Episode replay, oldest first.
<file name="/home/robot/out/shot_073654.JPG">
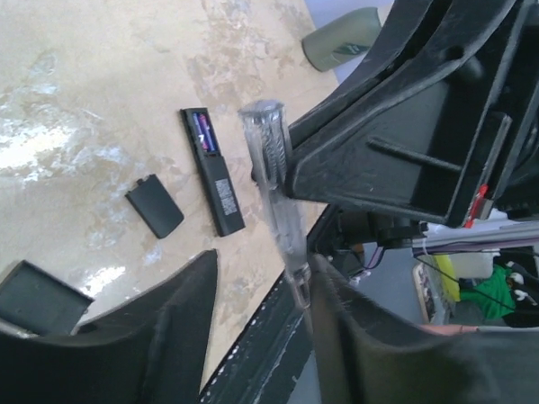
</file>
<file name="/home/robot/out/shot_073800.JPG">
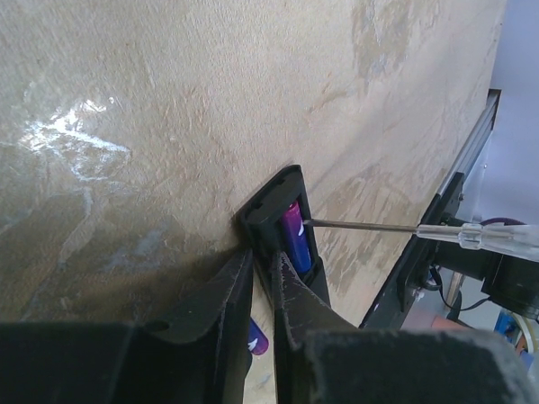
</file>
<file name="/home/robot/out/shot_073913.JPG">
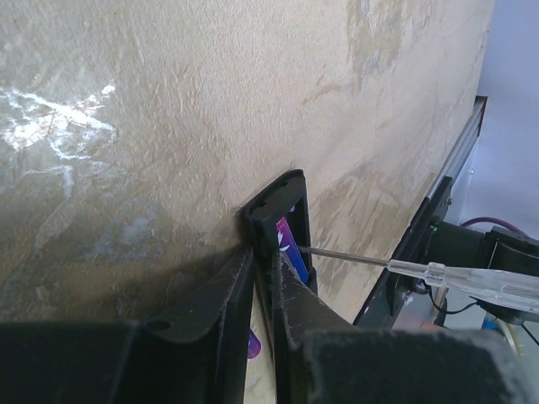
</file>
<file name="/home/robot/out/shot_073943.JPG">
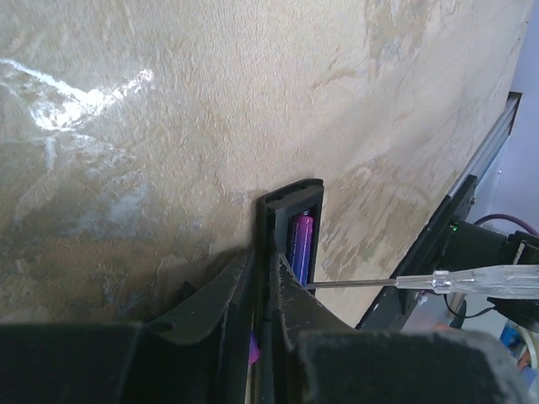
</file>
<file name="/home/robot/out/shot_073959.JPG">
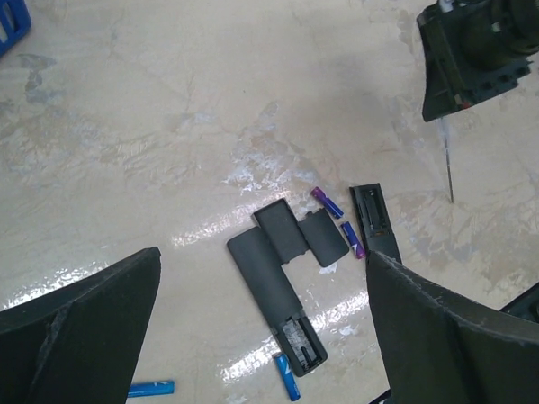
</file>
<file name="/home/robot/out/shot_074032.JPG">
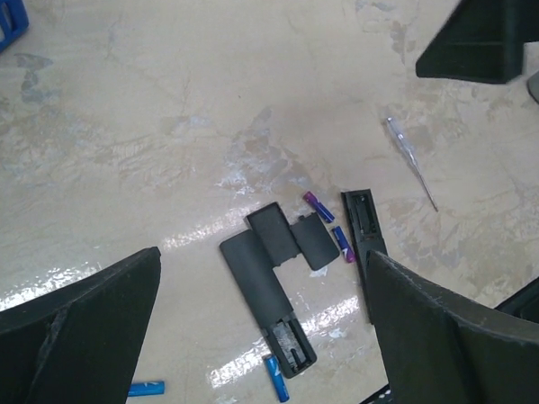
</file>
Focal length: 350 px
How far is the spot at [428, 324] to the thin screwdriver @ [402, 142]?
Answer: The Euclidean distance from the spot at [428, 324] to the thin screwdriver @ [402, 142] measures 40.8 centimetres.
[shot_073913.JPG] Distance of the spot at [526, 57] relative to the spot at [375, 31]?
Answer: The spot at [375, 31] and the spot at [526, 57] are 44.5 centimetres apart.
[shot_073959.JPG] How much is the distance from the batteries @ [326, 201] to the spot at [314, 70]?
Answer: The real-world distance between the batteries @ [326, 201] and the spot at [314, 70] is approximately 17.0 centimetres.
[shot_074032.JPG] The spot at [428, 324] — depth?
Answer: The camera is separated from the spot at [428, 324] by 8.7 centimetres.
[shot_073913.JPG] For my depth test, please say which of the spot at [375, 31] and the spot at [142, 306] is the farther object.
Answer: Comparing how far the spot at [375, 31] and the spot at [142, 306] are from the camera, the farther is the spot at [375, 31].
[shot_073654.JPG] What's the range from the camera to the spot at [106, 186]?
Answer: The spot at [106, 186] lies at roughly 31.8 centimetres from the camera.
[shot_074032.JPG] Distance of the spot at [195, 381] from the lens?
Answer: The distance between the lens and the spot at [195, 381] is 32.4 centimetres.
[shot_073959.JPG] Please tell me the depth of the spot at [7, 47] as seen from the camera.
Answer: The camera sees the spot at [7, 47] at a depth of 34.7 centimetres.
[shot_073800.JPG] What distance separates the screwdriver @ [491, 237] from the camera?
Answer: Relative to the camera, the screwdriver @ [491, 237] sits at a depth of 11.3 centimetres.
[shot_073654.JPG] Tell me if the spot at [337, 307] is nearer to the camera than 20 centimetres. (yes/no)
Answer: yes
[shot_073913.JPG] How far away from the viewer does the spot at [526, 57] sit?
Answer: From where the picture was taken, the spot at [526, 57] is about 48.7 centimetres away.
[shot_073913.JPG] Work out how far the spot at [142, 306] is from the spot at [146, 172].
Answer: Straight-line distance, the spot at [142, 306] to the spot at [146, 172]: 4.4 centimetres.
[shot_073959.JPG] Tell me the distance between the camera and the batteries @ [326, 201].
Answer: The camera is separated from the batteries @ [326, 201] by 38.5 centimetres.
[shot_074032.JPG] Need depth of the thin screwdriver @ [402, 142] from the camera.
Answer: Measured from the camera, the thin screwdriver @ [402, 142] is 45.6 centimetres away.
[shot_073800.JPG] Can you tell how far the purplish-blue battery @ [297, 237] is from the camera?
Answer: The camera depth at the purplish-blue battery @ [297, 237] is 16.0 centimetres.
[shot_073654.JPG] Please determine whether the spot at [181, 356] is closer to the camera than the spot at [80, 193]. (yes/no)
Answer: yes
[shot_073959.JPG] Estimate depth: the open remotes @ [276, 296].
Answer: The open remotes @ [276, 296] lie at roughly 34.1 centimetres from the camera.
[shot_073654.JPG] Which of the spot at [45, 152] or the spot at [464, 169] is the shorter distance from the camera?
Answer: Out of the spot at [45, 152] and the spot at [464, 169], closest to the camera is the spot at [464, 169].
